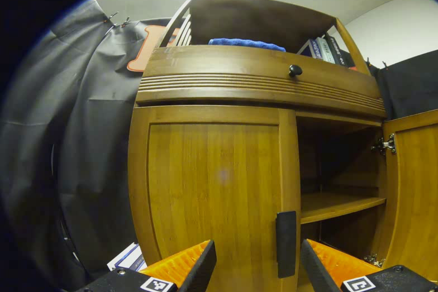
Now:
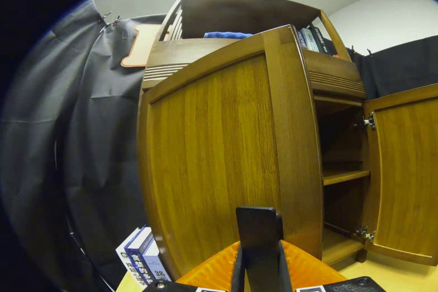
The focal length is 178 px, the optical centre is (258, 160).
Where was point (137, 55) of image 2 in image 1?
[142, 59]
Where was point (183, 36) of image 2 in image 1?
[191, 41]
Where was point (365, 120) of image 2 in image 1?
[384, 143]
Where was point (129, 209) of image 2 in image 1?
[126, 221]
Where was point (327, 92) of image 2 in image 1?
[343, 110]
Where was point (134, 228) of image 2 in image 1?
[128, 243]
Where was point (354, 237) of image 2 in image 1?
hidden
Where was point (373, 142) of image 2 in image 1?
[392, 167]
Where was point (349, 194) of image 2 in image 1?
[359, 222]
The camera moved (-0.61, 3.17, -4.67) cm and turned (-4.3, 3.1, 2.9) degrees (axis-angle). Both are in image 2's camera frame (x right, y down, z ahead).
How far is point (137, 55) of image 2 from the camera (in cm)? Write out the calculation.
Same point in image 1: (142, 59)
Lens distortion: too large to triangulate
Depth by eye ≈ 50.2 cm
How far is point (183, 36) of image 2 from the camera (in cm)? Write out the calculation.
Same point in image 1: (191, 41)
Lens distortion: too large to triangulate
Depth by eye ≈ 57.0 cm
